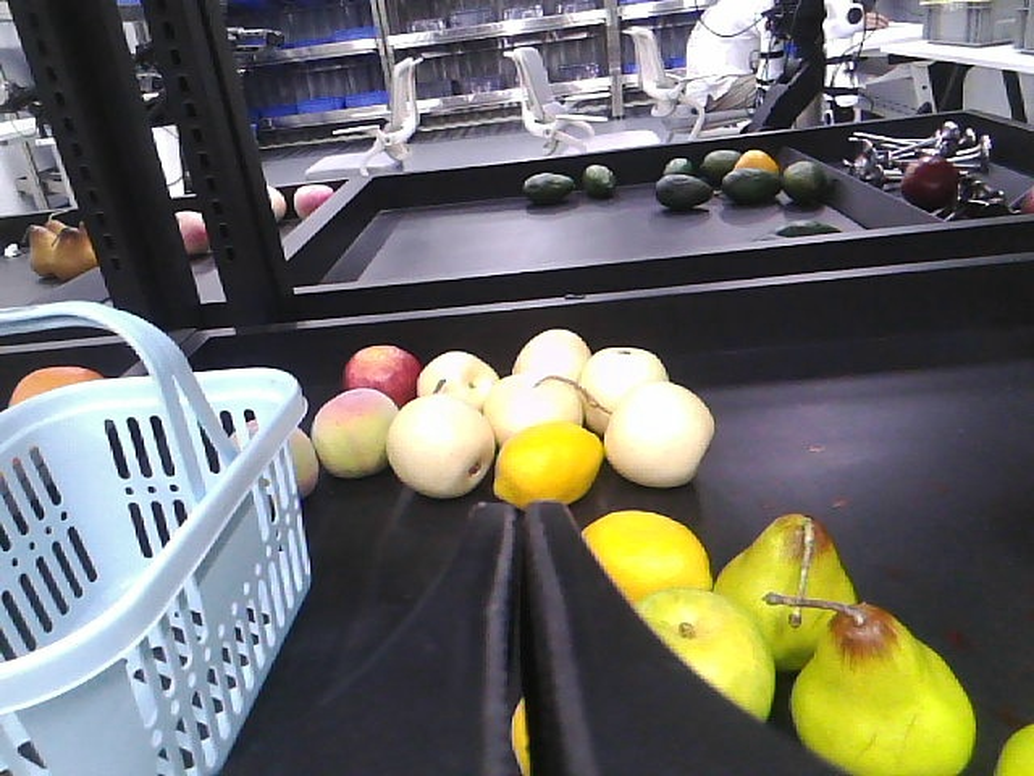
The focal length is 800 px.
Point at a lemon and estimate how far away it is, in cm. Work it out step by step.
Position in the image: (546, 461)
Edge pixels: (496, 469), (604, 458)
Apparent size = sqrt((604 - 496)^2 + (469 - 458)^2) = 109 px
Real size: about 8.3 cm
Depth = focal length * real size / apparent size = 800 * 8.3 / 109 = 60.9 cm
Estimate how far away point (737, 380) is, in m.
0.768
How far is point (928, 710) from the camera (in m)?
0.344
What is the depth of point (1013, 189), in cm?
122.6
